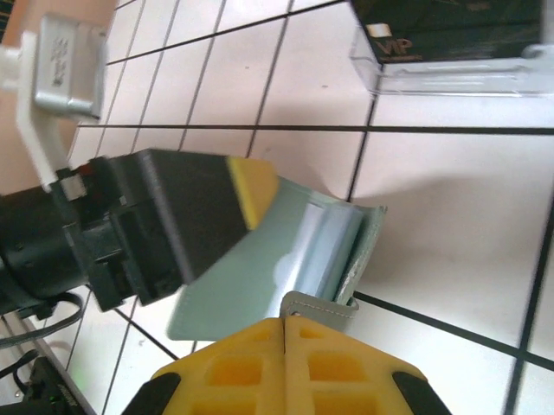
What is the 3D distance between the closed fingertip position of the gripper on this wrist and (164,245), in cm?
7.3

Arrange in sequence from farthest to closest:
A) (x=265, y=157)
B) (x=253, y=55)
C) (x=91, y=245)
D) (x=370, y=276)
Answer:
(x=253, y=55) > (x=265, y=157) > (x=370, y=276) > (x=91, y=245)

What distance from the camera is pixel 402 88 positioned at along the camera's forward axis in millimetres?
204

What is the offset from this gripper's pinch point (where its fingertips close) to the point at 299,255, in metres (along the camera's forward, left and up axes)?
(0.116, -0.012, 0.007)

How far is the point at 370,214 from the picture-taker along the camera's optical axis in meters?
0.197

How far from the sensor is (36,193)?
0.162 meters

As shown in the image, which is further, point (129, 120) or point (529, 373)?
point (129, 120)

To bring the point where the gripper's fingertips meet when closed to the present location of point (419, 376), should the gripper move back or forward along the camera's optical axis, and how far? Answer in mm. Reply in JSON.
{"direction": "back", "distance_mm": 32}

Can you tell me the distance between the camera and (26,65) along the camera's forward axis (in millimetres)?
145

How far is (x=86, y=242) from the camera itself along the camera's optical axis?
139 millimetres

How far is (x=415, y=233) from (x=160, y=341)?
0.233 m

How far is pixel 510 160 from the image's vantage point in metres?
0.162

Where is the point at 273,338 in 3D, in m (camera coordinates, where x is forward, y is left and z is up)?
(0.078, 0.001, -0.029)

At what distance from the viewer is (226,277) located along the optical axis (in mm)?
189

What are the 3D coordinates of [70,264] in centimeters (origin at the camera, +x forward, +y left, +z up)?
(15.8, 9.6, -2.5)

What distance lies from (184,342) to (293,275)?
129 mm

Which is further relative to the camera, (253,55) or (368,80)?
(253,55)

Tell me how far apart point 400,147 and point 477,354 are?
0.371ft

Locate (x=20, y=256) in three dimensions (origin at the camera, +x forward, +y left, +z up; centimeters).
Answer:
(14.9, 11.3, -2.0)

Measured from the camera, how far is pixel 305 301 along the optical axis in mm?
102

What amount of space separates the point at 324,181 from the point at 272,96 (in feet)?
0.311

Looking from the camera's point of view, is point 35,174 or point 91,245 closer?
point 91,245

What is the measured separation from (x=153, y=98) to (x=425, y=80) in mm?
313

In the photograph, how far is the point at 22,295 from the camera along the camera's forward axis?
15.5 cm

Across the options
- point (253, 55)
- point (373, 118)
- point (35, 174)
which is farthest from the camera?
point (35, 174)

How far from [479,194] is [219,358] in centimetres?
15.3

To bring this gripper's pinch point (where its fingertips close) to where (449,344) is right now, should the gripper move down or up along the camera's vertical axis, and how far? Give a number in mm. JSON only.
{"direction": "down", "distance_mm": 29}
